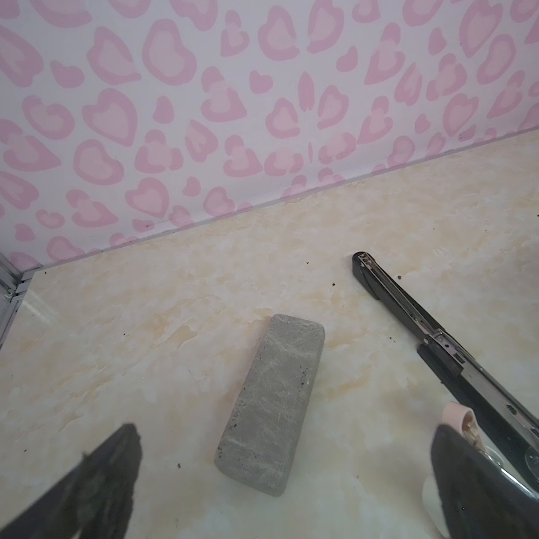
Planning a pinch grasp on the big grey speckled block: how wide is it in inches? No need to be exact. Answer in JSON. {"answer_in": 3}
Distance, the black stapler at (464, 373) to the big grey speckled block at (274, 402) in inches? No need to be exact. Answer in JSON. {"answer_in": 7}
